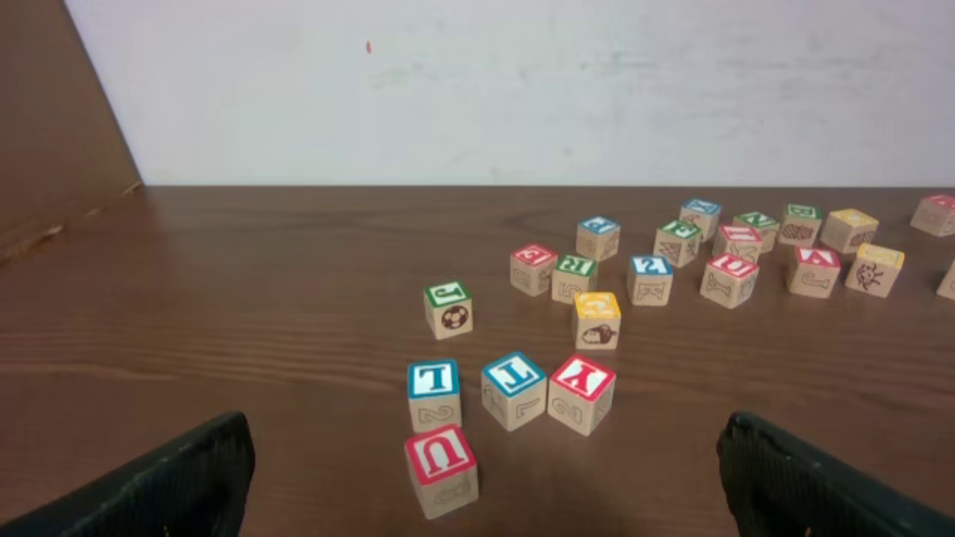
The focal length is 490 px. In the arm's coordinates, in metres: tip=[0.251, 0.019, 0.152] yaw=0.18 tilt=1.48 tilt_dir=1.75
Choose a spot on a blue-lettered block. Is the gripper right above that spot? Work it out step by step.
Blue-lettered block: pixel (433, 375)
Going straight down, the gripper lands: below the image
Gap right in the image ≈ -0.032 m
Gap up in the image ≈ 0.155 m
Image right, in the arm's axes = (cos(yaw), sin(yaw)) = (cos(0.18), sin(0.18)) = (0.984, 0.179)
Image up, in the arm's axes = (-sin(yaw), cos(yaw)) = (-0.179, 0.984)
Move = gap right · image right + gap up · image up = -0.032 · (0.984, 0.179) + 0.155 · (-0.179, 0.984) = (-0.059, 0.147) m
Target = tip + move = (0.251, 0.019) + (-0.059, 0.147) = (0.192, 0.166) m
Length of the move = √((-0.059)² + 0.147²) = 0.158 m
Lined up (within 0.02 m)? 0.158 ≥ 0.02, so no
